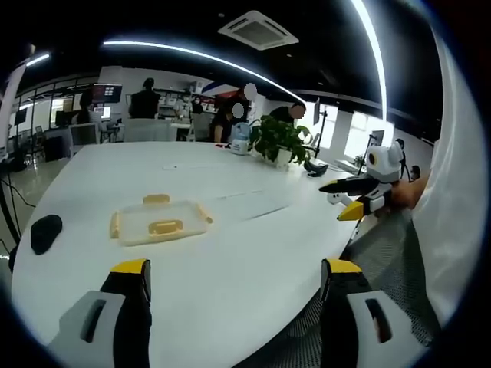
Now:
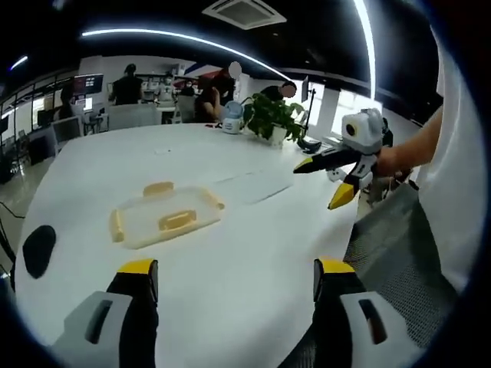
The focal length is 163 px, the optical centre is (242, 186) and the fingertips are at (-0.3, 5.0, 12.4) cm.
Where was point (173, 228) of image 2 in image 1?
[161, 233]
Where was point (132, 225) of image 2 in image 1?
[128, 226]
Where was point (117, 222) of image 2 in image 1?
[116, 222]
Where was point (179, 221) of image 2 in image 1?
[166, 228]
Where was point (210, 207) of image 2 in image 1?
[200, 220]
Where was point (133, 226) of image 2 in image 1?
[128, 227]
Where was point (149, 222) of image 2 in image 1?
[143, 226]
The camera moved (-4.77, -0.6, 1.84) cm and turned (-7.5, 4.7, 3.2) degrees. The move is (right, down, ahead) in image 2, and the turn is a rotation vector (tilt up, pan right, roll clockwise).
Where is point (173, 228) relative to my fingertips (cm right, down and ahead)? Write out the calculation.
In image 1: (161, 233)
Lens distortion: too large to triangulate
Depth by eye ≈ 21.1 cm
Right of the camera ≈ -9.8 cm
Down from the camera ≈ 5.9 cm
From the fingertips = (right, down, depth) − fingertips = (-9.8, 5.9, 21.1) − (-0.3, 5.0, 12.4) = (-9.5, 0.9, 8.7) cm
Between the fingers? no
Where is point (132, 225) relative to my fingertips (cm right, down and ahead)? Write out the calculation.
In image 1: (128, 226)
Lens distortion: too large to triangulate
Depth by eye ≈ 21.1 cm
Right of the camera ≈ -17.7 cm
Down from the camera ≈ 6.2 cm
From the fingertips = (right, down, depth) − fingertips = (-17.7, 6.2, 21.1) − (-0.3, 5.0, 12.4) = (-17.4, 1.2, 8.7) cm
Between the fingers? no
